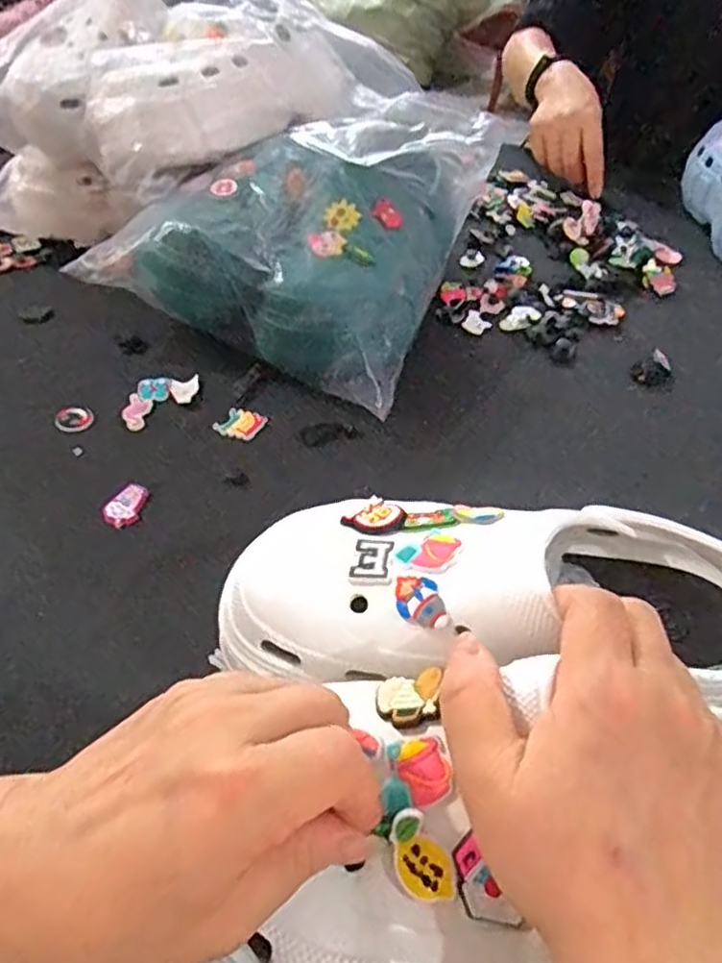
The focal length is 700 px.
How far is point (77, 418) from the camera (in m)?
0.509
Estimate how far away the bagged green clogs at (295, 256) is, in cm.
60.8
